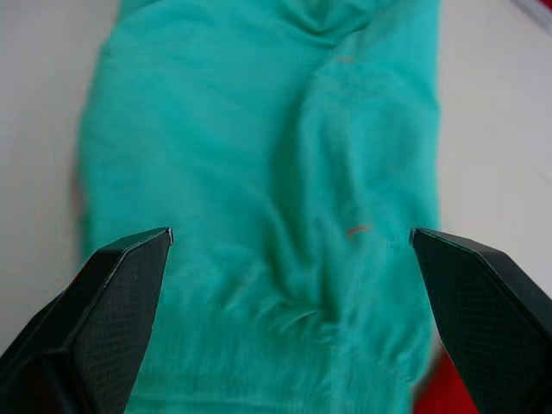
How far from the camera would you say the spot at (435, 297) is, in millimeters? 87 millimeters.
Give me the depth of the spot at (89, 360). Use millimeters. 58 millimeters.
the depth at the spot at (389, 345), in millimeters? 141 millimeters.
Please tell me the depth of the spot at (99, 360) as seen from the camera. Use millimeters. 61 millimeters.
